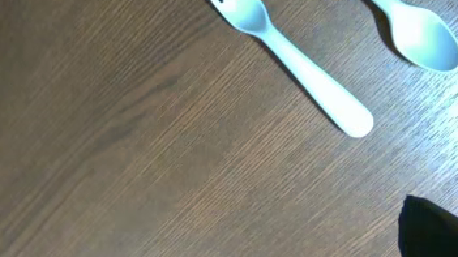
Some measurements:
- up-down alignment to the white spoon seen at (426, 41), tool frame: down by 1.2 inches
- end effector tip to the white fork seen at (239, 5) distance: 8.5 inches
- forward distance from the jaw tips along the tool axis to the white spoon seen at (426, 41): 7.7 inches
